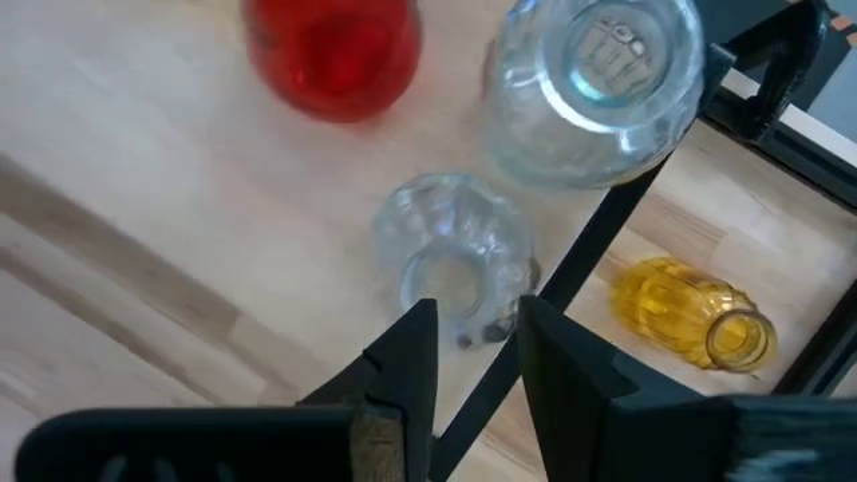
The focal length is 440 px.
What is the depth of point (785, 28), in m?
0.302
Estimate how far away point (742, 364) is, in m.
0.236
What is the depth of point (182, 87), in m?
0.203
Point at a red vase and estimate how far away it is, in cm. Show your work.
Position in the image: (331, 47)
Edges: (252, 60), (417, 60)
Span in pixels = 417 - 252 = 165 px
Real span ~ 6.2 cm
Depth = focal length * real span / span in pixels = 440 * 6.2 / 165 = 16.5 cm
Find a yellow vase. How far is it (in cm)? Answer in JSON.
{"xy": [679, 307], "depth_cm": 25.9}
